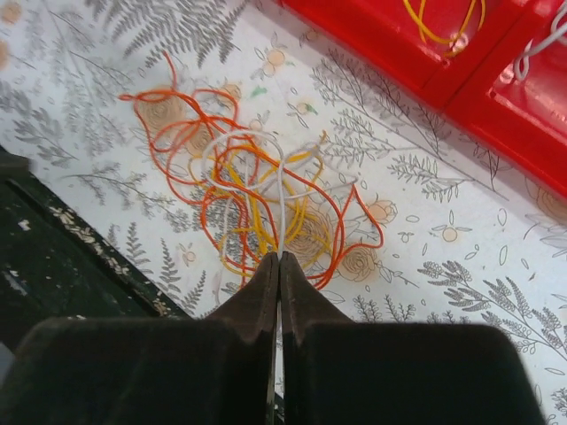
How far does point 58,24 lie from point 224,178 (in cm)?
20.1

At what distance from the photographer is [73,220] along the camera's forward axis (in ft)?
0.989

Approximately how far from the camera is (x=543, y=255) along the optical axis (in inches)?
8.54

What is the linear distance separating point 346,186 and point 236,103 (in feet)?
0.335

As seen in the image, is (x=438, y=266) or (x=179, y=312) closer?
(x=438, y=266)

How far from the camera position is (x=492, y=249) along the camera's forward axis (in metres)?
0.223

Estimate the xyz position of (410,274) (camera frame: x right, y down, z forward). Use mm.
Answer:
(86, 40, 235)

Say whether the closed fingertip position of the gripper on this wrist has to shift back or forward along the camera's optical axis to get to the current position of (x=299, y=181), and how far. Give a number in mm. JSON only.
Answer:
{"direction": "forward", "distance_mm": 100}

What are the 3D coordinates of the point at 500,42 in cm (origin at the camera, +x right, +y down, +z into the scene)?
(10.0, -8.1, 16.0)

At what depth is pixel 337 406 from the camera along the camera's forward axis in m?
0.029

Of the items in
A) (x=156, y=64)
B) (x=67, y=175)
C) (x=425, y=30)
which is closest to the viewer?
(x=425, y=30)

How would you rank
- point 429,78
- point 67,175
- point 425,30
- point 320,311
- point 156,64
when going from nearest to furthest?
point 320,311, point 429,78, point 425,30, point 156,64, point 67,175

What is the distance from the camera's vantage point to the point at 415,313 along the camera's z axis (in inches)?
9.24

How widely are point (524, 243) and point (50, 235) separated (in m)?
0.370

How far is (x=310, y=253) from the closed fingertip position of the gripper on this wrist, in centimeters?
10.3

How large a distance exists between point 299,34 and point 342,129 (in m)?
0.075

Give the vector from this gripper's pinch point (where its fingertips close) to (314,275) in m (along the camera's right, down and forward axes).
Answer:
(0.024, 0.023, 0.100)

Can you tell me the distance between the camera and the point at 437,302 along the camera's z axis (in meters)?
0.232

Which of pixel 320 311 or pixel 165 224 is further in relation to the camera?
pixel 165 224

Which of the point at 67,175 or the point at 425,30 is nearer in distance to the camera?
the point at 425,30

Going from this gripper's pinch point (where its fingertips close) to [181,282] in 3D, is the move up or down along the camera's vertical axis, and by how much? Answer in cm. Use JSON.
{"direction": "down", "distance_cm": 3.2}

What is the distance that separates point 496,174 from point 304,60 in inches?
5.92

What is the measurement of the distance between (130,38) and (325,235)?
0.220m

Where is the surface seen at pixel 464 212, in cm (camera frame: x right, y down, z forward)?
(11.8, -0.2, 22.6)

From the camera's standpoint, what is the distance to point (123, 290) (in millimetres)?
293

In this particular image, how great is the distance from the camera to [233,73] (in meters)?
0.258

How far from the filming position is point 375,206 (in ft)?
0.783
